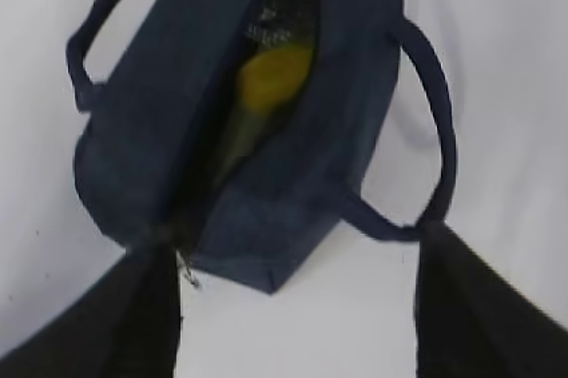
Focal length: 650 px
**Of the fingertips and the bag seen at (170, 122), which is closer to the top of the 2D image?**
the bag seen at (170, 122)

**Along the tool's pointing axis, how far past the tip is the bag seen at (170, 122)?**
22.5 cm

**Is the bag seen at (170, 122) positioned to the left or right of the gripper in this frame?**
left

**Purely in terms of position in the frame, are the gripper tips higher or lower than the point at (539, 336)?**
higher

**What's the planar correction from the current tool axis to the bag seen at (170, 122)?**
left: 6.2 cm / down: 6.8 cm

